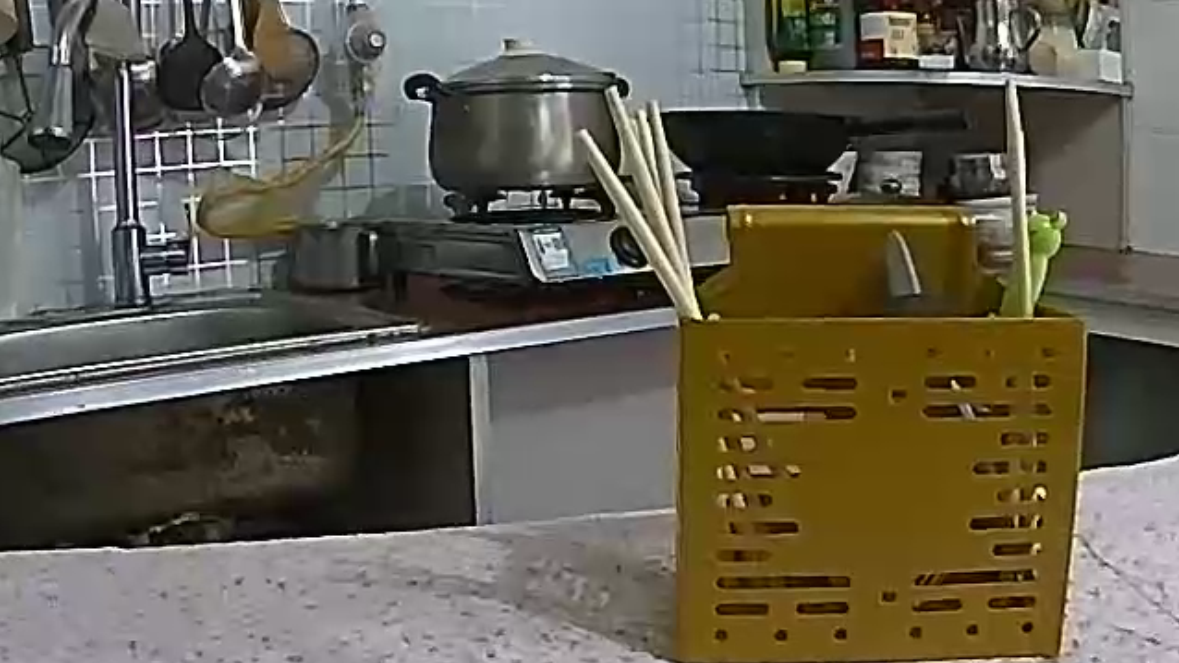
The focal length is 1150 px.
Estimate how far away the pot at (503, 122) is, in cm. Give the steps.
Real span ≈ 23.0 cm
Edge pixels: (429, 127), (613, 111)
Apparent span = sqrt((613 - 429)^2 + (127 - 111)^2) = 185 px
Depth = focal length * real span / apparent span = 1150 * 23.0 / 185 = 143.0 cm
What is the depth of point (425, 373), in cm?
120.6
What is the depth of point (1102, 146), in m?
1.94
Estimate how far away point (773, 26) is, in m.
2.02
